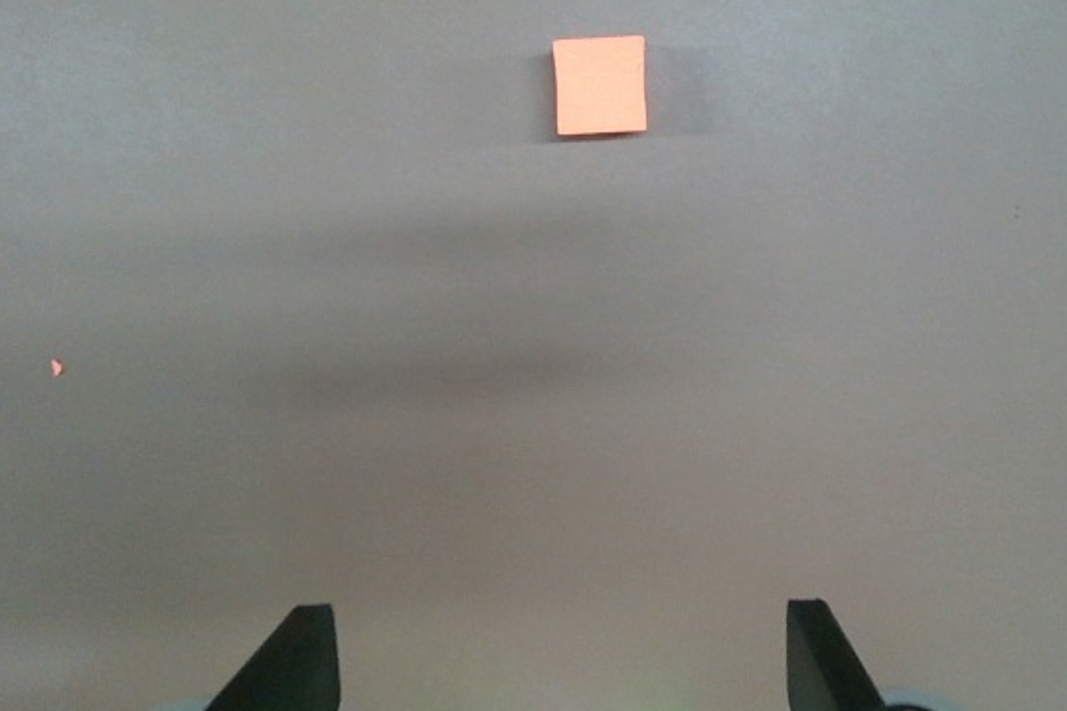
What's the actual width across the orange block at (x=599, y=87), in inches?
2.3 inches
